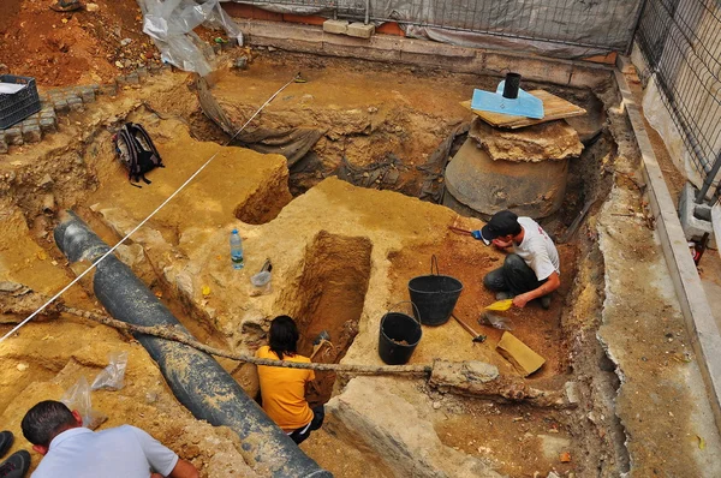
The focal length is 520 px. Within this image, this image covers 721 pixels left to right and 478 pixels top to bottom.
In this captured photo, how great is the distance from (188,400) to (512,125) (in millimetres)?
4793

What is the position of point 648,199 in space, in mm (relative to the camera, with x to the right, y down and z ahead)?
(2870, -389, 5203)

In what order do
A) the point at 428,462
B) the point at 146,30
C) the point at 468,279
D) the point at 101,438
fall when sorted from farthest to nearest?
the point at 146,30 → the point at 468,279 → the point at 428,462 → the point at 101,438

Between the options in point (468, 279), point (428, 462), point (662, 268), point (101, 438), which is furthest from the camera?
point (468, 279)

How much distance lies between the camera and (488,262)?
5570 mm

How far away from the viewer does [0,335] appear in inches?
181

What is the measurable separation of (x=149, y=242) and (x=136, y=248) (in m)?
0.15

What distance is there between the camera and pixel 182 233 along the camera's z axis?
5.75 meters

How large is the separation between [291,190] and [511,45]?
4291mm

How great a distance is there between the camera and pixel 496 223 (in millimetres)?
4758

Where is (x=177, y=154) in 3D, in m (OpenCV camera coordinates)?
(-2.45, -1.13, 6.97)

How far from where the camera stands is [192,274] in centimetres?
523

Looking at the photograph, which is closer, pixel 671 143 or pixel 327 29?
pixel 671 143

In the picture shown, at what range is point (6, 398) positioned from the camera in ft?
13.4

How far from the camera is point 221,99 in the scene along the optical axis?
822 cm

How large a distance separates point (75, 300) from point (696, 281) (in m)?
5.58

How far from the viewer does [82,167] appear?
6.51m

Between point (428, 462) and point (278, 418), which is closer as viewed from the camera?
point (428, 462)

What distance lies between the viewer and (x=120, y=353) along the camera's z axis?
13.7ft

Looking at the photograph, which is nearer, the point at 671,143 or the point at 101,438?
the point at 101,438

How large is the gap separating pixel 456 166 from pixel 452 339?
3.23 meters

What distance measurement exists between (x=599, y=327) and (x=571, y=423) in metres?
0.74

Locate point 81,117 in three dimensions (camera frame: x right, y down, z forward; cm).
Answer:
(-364, -159, 680)
